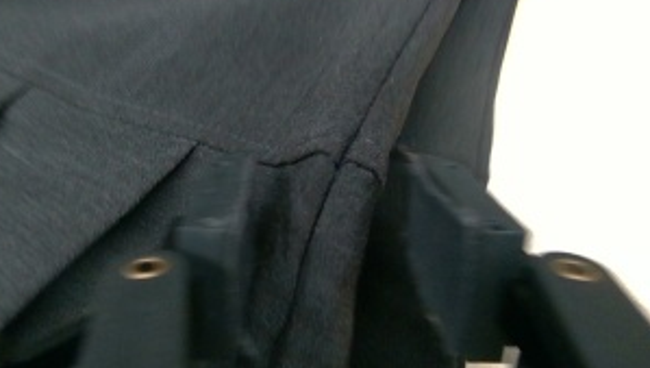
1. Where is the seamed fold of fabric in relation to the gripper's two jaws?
Between the two jaws
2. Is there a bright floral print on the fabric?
No, the fabric is a plain dark colour.
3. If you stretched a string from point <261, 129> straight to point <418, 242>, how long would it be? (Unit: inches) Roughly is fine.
3 in
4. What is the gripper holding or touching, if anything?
Its jaws are around a seamed part of a dark garment, but it isn't clear whether they are gripping it.
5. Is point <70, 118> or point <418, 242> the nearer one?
point <418, 242>
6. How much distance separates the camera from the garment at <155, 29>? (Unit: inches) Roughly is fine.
7 in
